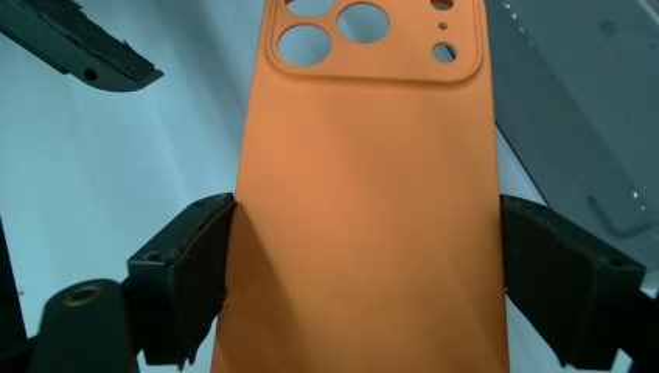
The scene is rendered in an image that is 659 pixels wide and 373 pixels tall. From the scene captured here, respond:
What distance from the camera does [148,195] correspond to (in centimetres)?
16.1

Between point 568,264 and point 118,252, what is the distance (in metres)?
0.169

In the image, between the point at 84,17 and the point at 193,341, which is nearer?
the point at 193,341

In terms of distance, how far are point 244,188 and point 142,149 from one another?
0.110 metres

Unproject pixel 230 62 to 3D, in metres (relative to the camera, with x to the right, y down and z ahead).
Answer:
(-0.052, -0.065, 0.178)

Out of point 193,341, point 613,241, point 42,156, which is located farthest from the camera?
point 42,156

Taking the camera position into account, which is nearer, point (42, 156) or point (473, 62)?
point (473, 62)

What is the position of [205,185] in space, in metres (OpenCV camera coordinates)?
(-0.059, 0.000, 0.161)

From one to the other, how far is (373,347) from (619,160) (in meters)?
0.158

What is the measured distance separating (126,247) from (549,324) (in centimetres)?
16.3

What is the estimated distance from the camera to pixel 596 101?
6.51 inches

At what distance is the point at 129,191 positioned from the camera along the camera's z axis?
0.162 metres

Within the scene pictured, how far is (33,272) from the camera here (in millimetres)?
153

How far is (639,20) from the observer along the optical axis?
0.578 feet

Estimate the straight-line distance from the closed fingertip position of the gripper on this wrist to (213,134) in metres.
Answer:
0.092

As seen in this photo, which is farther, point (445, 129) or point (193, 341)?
point (445, 129)

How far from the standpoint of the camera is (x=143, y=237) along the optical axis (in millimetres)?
155

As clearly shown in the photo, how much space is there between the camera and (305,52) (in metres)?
0.178

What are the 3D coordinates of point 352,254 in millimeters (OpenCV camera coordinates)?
(5, 16, 80)

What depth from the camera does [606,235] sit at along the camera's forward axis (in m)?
0.148

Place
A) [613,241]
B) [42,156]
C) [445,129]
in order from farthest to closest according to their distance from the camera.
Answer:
1. [42,156]
2. [613,241]
3. [445,129]

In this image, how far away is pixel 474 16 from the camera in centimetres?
9.4

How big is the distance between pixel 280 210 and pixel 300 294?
0.067 feet

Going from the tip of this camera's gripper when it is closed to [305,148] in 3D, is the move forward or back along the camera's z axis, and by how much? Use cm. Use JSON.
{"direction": "back", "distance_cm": 2.5}

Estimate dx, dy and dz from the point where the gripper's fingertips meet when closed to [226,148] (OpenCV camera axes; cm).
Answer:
(-5.9, -2.5, 5.3)

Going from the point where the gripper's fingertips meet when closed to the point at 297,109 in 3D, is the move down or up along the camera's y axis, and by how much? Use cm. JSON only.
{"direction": "up", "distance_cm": 2.7}

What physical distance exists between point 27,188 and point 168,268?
0.160 metres
